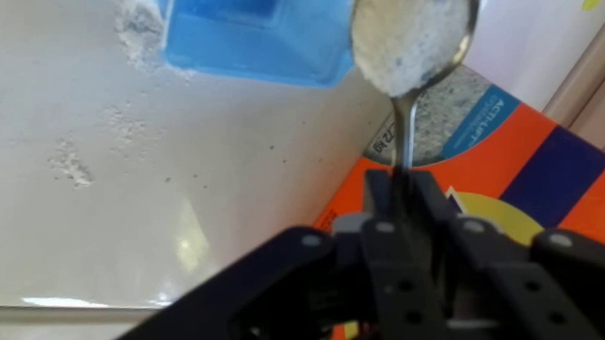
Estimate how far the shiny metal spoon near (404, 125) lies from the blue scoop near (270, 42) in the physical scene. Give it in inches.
3.3 in

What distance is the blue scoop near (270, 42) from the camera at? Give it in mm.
220 mm

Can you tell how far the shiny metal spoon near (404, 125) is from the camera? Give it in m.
0.161 m

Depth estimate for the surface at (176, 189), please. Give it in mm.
269 mm

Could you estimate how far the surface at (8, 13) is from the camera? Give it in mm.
186 mm

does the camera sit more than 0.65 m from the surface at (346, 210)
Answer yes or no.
no

